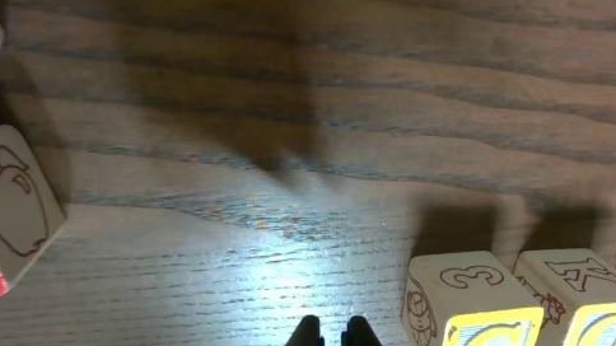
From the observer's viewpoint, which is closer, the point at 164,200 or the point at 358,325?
the point at 358,325

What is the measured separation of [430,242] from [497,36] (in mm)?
65

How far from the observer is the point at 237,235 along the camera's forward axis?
0.406ft

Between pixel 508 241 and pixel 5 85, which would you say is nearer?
pixel 5 85

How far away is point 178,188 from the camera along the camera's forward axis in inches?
4.57

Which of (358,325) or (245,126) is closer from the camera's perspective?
(358,325)

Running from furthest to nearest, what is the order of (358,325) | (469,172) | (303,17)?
(469,172), (303,17), (358,325)

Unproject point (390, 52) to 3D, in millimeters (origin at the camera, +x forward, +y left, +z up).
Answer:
(110, -22, 32)

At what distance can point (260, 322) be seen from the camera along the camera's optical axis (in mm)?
136

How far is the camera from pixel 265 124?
11.3 centimetres

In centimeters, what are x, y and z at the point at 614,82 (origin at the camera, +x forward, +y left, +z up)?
(12.2, -9.3, 2.8)

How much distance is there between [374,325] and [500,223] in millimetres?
56

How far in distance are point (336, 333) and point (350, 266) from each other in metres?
0.028

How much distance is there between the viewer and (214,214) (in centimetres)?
12.0

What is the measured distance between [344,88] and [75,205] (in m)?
0.079

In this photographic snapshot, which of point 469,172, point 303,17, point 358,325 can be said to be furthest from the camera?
point 469,172

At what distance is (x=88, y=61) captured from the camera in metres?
0.102

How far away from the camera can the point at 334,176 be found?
0.121 m

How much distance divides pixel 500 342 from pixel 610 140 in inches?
2.95

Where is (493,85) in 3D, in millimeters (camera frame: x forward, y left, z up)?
(117, -53, 25)

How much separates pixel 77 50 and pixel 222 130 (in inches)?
1.48

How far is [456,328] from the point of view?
0.109 meters

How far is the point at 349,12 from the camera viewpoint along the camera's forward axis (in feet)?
0.346
